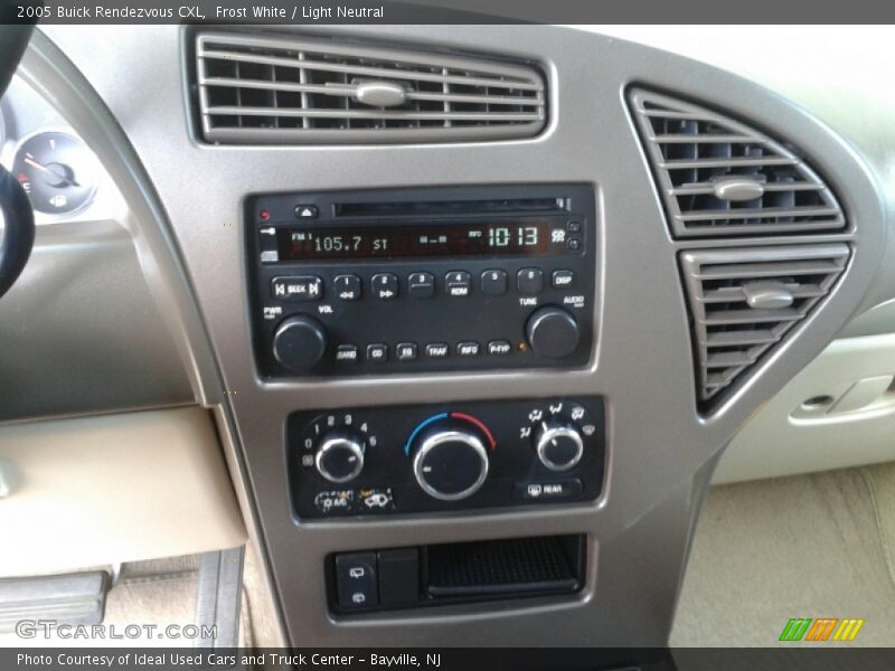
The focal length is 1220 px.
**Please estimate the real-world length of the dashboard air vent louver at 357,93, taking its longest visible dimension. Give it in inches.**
7.1 in

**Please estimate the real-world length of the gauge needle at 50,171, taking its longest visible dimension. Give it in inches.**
1.3 in

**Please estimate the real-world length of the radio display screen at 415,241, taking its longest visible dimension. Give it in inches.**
6.1 in

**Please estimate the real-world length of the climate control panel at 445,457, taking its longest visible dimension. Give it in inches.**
7.4 in

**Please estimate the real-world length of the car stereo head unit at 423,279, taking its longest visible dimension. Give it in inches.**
7.4 in

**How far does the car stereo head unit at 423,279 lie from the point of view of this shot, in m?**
0.670 m

